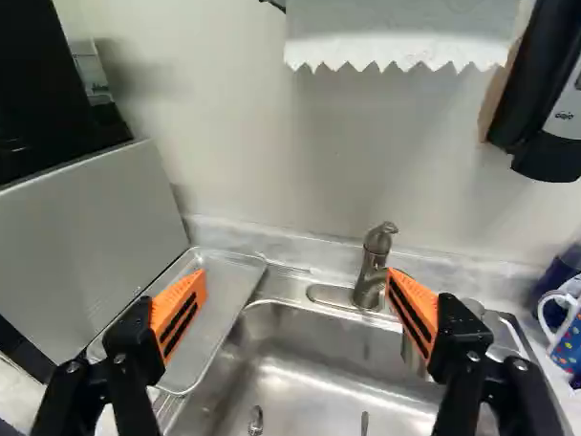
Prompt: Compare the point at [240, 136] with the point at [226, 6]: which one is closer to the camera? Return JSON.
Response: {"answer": "point at [226, 6]"}

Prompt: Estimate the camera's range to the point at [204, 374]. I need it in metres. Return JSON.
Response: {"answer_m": 0.364}

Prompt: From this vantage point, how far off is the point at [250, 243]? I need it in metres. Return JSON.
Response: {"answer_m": 0.615}

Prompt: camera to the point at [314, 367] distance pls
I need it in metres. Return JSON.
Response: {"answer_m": 0.542}

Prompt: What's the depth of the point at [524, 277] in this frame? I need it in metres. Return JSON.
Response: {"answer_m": 0.441}

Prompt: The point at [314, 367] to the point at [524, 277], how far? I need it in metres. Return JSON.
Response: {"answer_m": 0.498}

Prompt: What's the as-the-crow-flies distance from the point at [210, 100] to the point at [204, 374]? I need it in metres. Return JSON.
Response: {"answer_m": 0.509}

